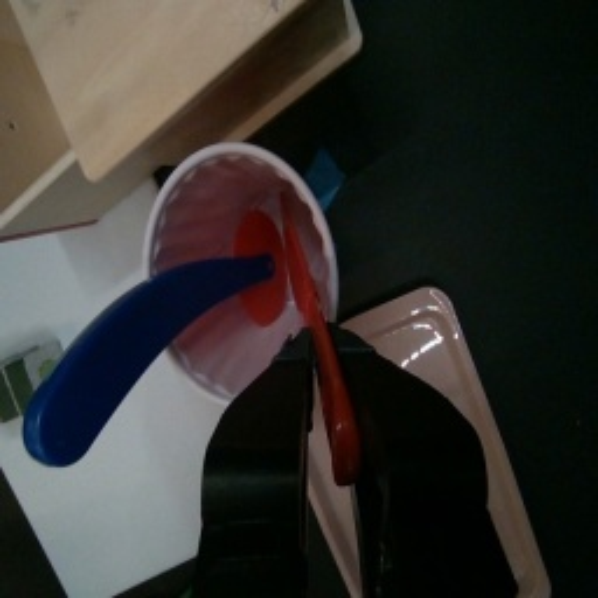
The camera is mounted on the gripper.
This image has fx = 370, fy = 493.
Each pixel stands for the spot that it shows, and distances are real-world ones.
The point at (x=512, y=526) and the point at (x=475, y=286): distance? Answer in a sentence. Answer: I'd say 16 centimeters.
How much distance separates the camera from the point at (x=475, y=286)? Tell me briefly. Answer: Somewhere near 27 centimeters.
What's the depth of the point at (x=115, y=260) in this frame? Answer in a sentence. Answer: It's 32 centimeters away.
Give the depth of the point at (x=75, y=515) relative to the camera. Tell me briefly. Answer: Maybe 38 centimeters.
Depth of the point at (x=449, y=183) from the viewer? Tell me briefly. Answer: Maybe 26 centimeters.
